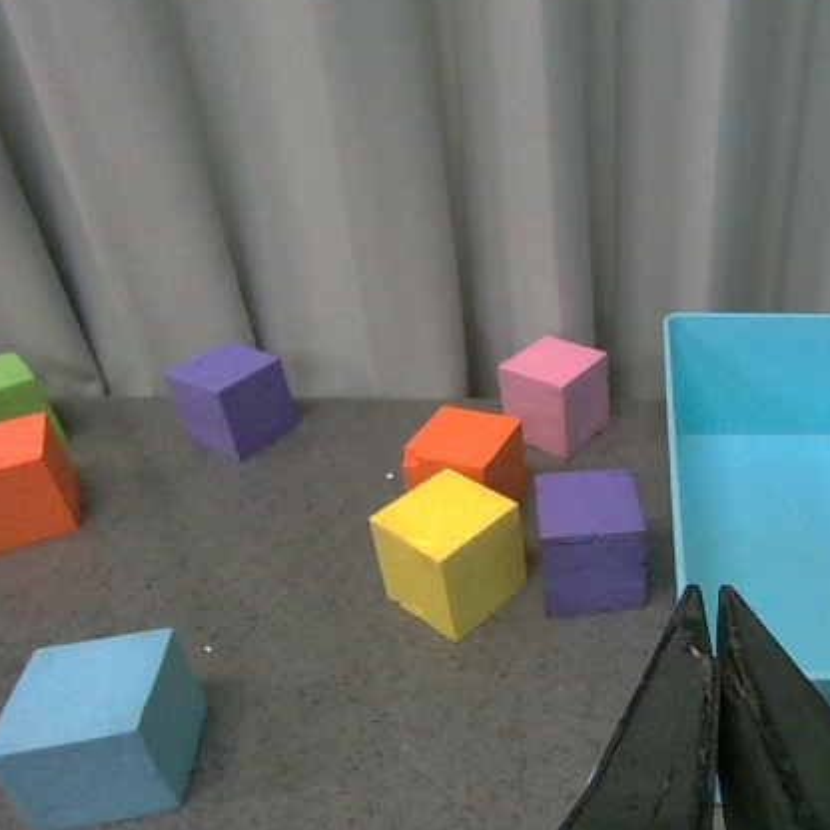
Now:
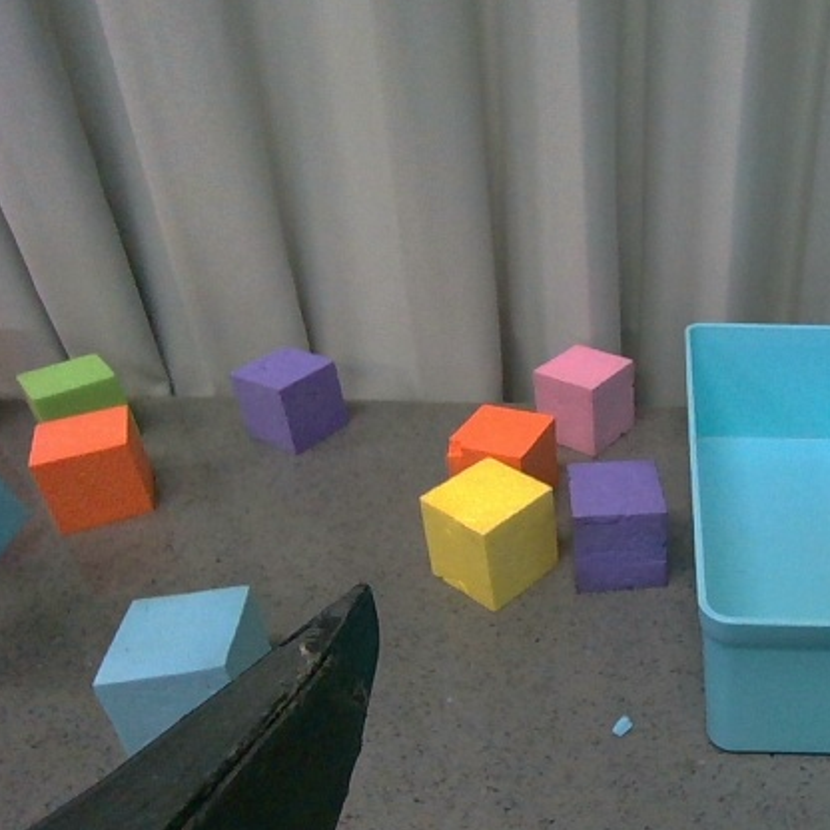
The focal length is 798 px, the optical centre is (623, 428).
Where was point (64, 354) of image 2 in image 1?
out of view
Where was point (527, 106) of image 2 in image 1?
[486, 75]
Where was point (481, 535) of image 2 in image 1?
[438, 561]
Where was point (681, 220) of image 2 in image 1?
[657, 199]
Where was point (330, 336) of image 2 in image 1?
[277, 330]
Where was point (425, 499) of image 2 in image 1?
[376, 520]
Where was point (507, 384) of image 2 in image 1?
[473, 376]
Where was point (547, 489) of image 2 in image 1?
[512, 505]
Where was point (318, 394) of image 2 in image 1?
[262, 394]
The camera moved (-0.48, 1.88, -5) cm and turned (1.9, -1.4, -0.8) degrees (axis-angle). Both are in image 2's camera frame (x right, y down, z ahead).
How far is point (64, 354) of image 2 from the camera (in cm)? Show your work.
In image 1: out of view, so can't triangulate
Estimated depth: about 70.4 cm
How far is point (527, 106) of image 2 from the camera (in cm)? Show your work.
In image 1: (486, 75)
Lens distortion: small
With the camera's turn undone = (486, 75) rotated by (-1.9, 1.4, 0.8) degrees = (512, 106)
Disparity in x = 512 - 527 = -15 px
Pixels from centre = 512 - 623 = -111 px
Depth = (focal length * move right - pixels from centre * move ahead) / disparity = (798 * (-0.48) - (-111) * (-5)) / (-15) = (-383.04 - 555) / (-15) = -938.04 / (-15) = 62.5 cm
